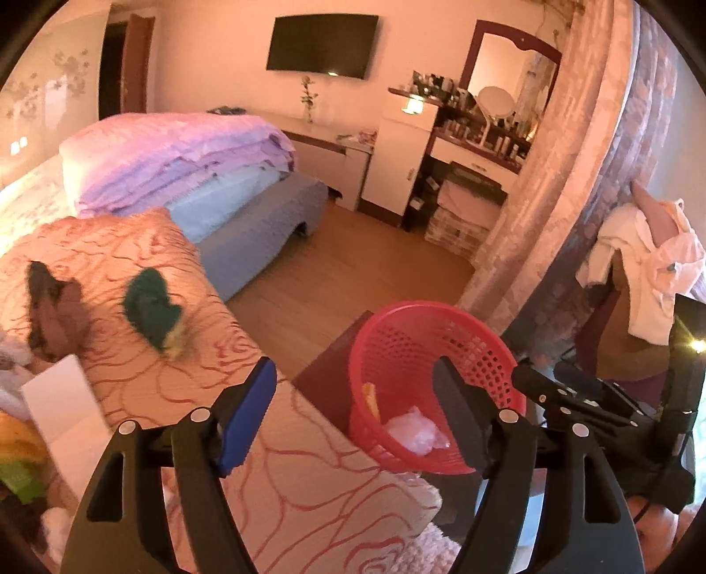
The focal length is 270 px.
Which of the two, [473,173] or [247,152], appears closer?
[247,152]

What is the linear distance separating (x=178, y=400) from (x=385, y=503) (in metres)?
0.143

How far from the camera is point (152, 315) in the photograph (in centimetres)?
14.9

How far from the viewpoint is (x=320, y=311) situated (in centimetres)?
102.0

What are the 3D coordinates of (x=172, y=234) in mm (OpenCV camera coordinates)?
(-209, -69, 261)

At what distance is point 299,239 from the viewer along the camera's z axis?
1292 millimetres

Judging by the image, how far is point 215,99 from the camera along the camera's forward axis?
204.7 centimetres

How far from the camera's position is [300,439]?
14.5 cm

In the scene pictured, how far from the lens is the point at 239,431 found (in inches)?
2.87

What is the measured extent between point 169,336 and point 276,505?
124mm

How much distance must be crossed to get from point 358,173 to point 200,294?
1458mm

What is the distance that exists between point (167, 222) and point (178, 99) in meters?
3.682

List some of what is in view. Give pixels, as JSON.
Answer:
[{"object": "clutter", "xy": [18, 442]}]

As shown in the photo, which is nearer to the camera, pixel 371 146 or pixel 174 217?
pixel 174 217

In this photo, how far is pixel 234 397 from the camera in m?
0.081

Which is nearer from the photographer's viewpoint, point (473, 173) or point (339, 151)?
point (473, 173)

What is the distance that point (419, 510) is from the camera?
0.125 meters

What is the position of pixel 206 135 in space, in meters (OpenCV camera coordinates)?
(-0.470, -0.508, 0.671)
